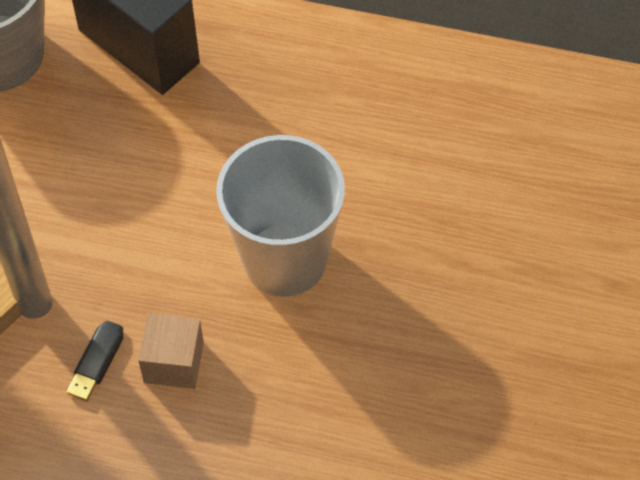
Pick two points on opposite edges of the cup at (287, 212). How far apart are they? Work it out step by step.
Actual span: about 6.5 cm
Edges: (231, 235), (344, 189)
Span in pixels = sqrt((344 - 231)^2 + (235 - 189)^2) = 122 px
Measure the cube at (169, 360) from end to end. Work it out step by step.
Actual span: about 4.0 cm
Edges: (167, 385), (174, 316)
Span in pixels = sqrt((174 - 167)^2 + (385 - 316)^2) = 69 px
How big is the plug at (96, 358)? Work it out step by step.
Actual span: about 4.8 cm
Edges: (76, 397), (115, 323)
Span in pixels = sqrt((115 - 76)^2 + (397 - 323)^2) = 84 px
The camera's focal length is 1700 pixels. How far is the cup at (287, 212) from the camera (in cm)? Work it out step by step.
Distance from the camera = focal length * actual span / span in pixels = 1700 * 6.5 / 122 = 90.6 cm
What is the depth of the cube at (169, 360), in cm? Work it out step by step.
Distance from the camera = focal length * actual span / span in pixels = 1700 * 4.0 / 69 = 98.6 cm
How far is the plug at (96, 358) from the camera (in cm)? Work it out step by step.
Distance from the camera = focal length * actual span / span in pixels = 1700 * 4.8 / 84 = 97.1 cm
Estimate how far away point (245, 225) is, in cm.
96.9
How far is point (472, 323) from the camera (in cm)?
96.2
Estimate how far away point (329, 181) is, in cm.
93.5
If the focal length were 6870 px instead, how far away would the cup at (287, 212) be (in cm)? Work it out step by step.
Distance from the camera = focal length * actual span / span in pixels = 6870 * 6.5 / 122 = 366.0 cm
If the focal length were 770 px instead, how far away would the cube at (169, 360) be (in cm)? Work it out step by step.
Distance from the camera = focal length * actual span / span in pixels = 770 * 4.0 / 69 = 44.6 cm
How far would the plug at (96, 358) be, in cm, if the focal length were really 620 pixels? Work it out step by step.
Distance from the camera = focal length * actual span / span in pixels = 620 * 4.8 / 84 = 35.4 cm
